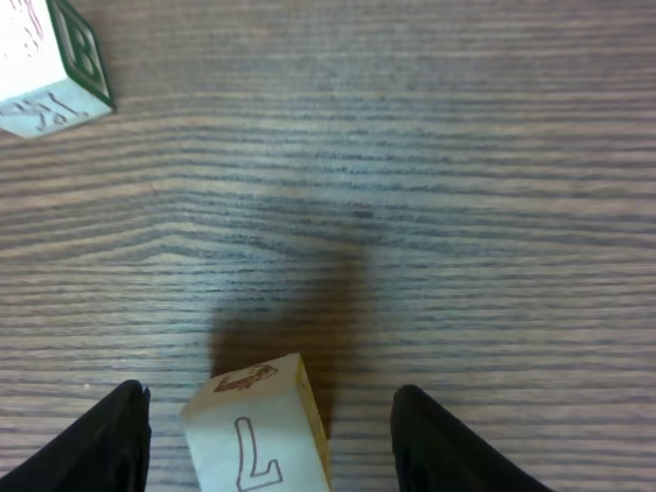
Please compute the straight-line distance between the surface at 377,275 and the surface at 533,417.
In the real scene, the surface at 377,275 and the surface at 533,417 are separated by 6.0 cm, point to point.
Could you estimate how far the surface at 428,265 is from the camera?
From the viewpoint of this photo, the surface at 428,265 is 13.4 cm away.
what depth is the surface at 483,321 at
Seen from the camera, the surface at 483,321 lies at a depth of 13.4 cm.
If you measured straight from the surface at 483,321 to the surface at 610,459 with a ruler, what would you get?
The vector from the surface at 483,321 to the surface at 610,459 has a length of 5.2 cm.
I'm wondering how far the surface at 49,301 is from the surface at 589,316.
The direct distance between the surface at 589,316 and the surface at 49,301 works out to 16.2 cm.
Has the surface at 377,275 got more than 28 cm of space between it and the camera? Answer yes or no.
no
